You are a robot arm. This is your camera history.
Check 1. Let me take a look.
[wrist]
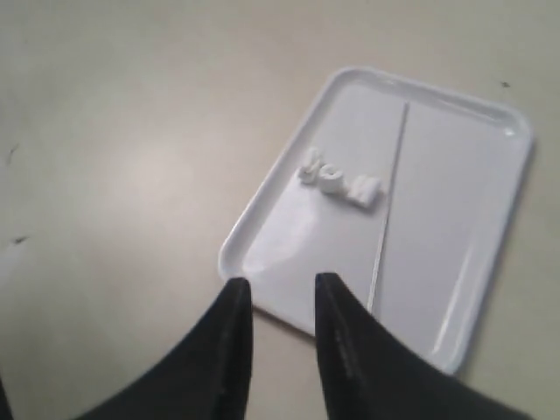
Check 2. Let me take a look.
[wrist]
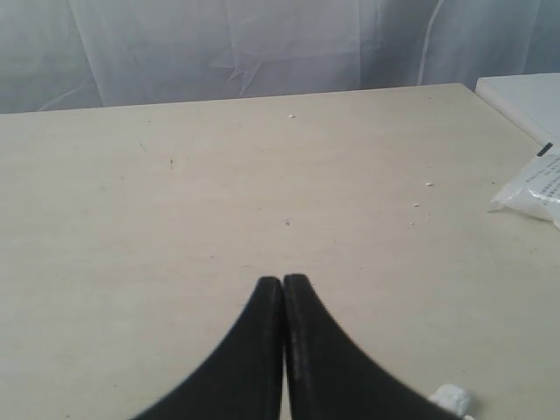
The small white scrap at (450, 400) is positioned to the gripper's right.
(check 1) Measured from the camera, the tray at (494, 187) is 366 mm away.
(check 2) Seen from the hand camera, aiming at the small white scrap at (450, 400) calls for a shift down.
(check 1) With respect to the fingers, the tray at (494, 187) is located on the right.
